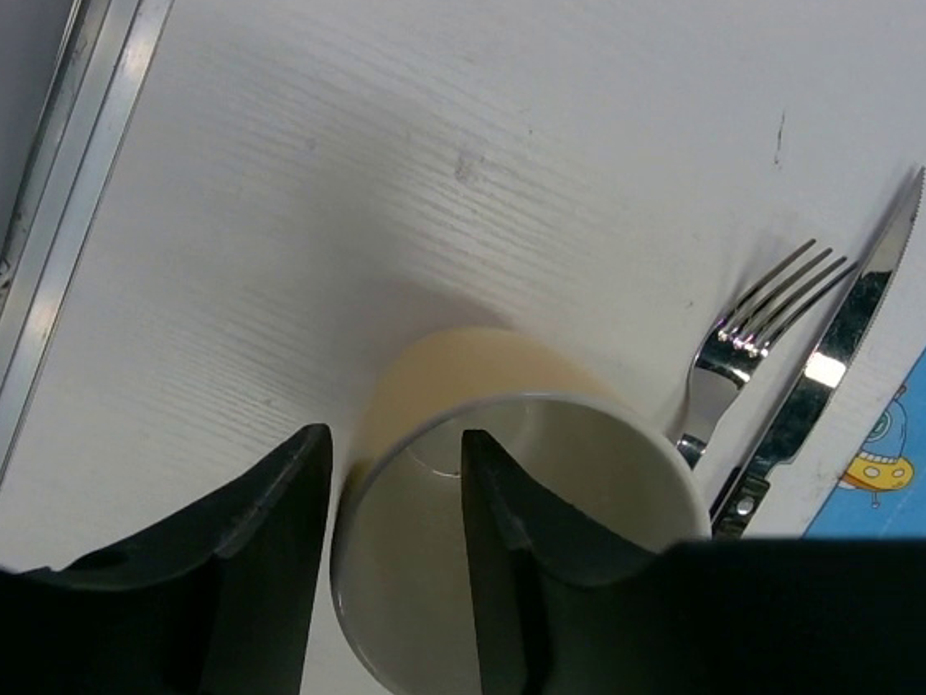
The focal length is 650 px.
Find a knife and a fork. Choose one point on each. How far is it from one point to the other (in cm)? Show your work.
Knife: pixel (791, 424), depth ≈ 24.1 cm
Fork: pixel (765, 312), depth ≈ 22.9 cm
Difference in the image plane ≈ 4.4 cm
Depth difference = 24.1 - 22.9 = 1.2 cm
Total distance = √(difference in the image plane² + depth difference²) = √(4.4² + 1.2²) = 4.6 cm
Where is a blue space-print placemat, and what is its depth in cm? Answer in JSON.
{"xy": [893, 493], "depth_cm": 25.5}
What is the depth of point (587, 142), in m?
0.21
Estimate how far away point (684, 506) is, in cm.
13.6
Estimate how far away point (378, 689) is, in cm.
26.1
